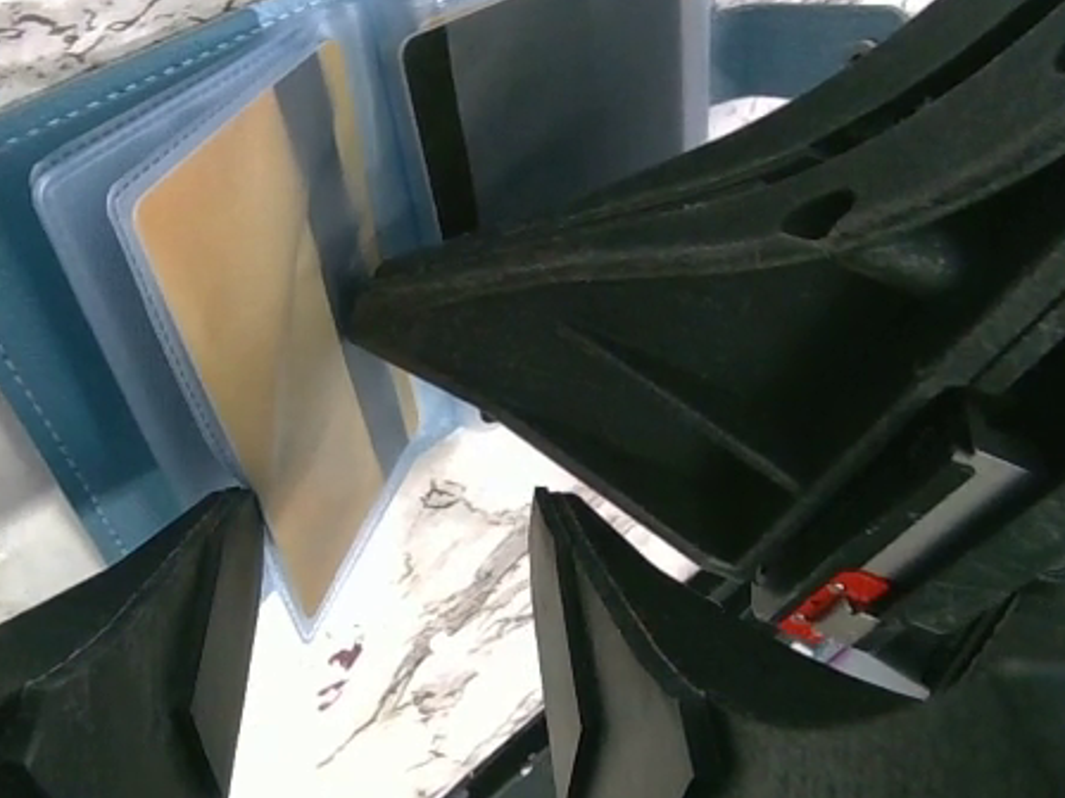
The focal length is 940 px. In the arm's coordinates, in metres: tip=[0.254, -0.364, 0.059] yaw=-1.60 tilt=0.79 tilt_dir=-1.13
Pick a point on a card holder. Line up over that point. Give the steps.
Card holder: at (148, 241)
Where the gripper would land: (317, 455)
Gap right in the image ≈ -0.027 m
Gap up in the image ≈ 0.049 m
Image right, in the arm's axes = (cos(yaw), sin(yaw)) = (cos(-1.60), sin(-1.60)) = (-0.029, -1.000)
Image up, in the arm's axes = (-sin(yaw), cos(yaw)) = (1.000, -0.029)
Move = gap right × image right + gap up × image up = -0.027 × (-0.029, -1.000) + 0.049 × (1.000, -0.029) = (0.050, 0.026) m
Target = tip + move = (0.254, -0.364) + (0.050, 0.026) = (0.304, -0.338) m
Length of the move = √(0.050² + 0.026²) = 0.056 m
Lined up before the move (within 0.02 m)? 0.056 ≥ 0.02, so no
